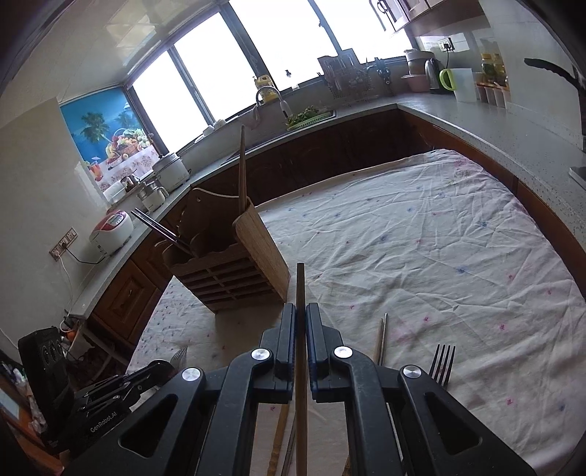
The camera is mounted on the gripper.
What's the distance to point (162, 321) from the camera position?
Around 0.405 metres.
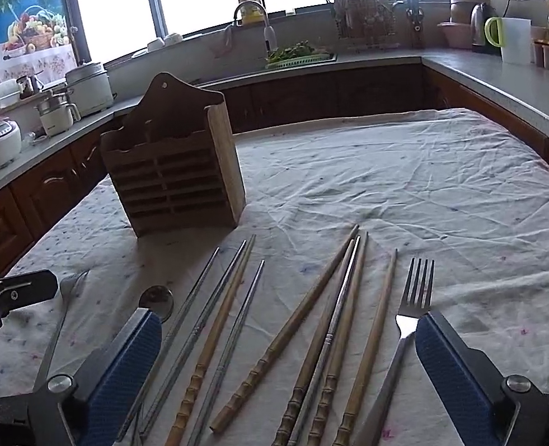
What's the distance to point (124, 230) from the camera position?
Around 0.443 metres.
